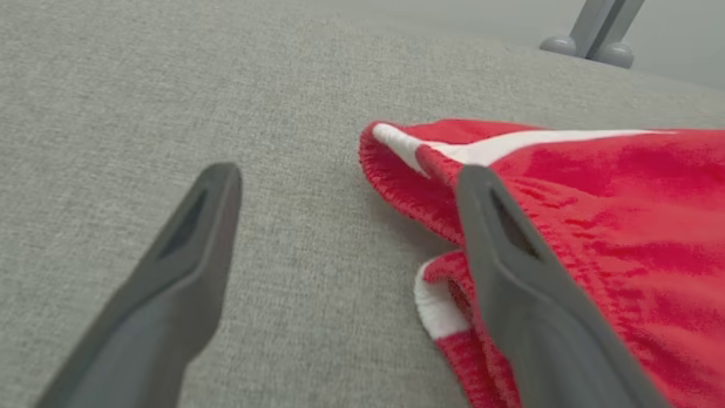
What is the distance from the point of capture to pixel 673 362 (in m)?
0.12

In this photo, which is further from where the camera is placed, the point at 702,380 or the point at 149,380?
the point at 702,380

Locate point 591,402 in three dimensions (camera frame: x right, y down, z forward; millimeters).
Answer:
(25, 22, 66)

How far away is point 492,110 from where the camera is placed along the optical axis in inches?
10.25

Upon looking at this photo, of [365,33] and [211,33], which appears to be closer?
[211,33]

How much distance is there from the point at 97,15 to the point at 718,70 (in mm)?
648

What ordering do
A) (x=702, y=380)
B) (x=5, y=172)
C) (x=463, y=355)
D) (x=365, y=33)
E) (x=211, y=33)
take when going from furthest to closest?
(x=365, y=33) > (x=211, y=33) > (x=5, y=172) > (x=463, y=355) > (x=702, y=380)

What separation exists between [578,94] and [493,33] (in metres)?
0.35

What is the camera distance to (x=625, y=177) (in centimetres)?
19.3

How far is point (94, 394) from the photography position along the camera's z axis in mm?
65

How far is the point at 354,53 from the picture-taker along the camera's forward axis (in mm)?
282

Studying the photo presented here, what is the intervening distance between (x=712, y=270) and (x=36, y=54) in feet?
0.82

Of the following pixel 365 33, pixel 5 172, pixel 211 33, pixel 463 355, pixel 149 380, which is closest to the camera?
pixel 149 380

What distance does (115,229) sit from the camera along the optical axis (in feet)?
0.58

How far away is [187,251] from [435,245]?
0.12 metres

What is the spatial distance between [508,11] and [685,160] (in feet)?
1.46

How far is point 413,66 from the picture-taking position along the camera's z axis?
28.3cm

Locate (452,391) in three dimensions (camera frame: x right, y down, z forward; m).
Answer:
(0.024, 0.049, 0.159)

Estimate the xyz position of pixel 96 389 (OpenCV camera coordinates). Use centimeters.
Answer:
(-2.9, 2.0, 6.6)

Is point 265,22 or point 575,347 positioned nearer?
point 575,347

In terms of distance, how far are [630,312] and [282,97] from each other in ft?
0.53

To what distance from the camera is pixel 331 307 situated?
170 mm

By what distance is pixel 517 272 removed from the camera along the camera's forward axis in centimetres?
8.1
